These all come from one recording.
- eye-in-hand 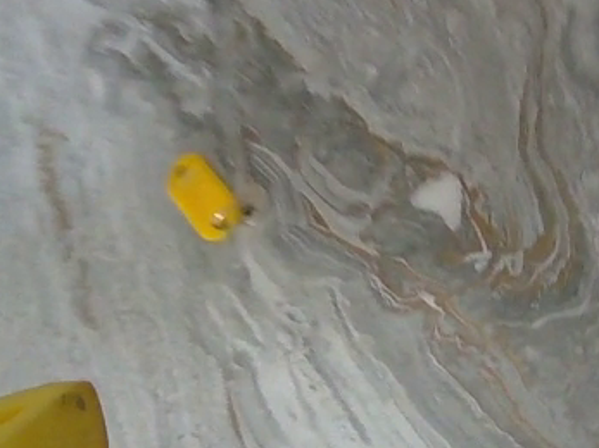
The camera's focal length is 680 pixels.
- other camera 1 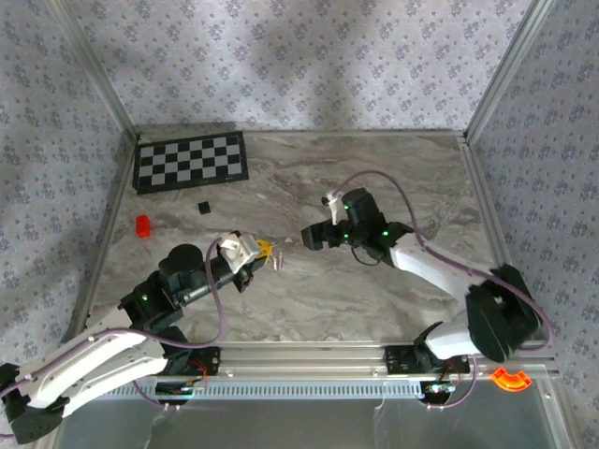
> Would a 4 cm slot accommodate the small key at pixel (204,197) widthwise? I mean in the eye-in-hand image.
Yes
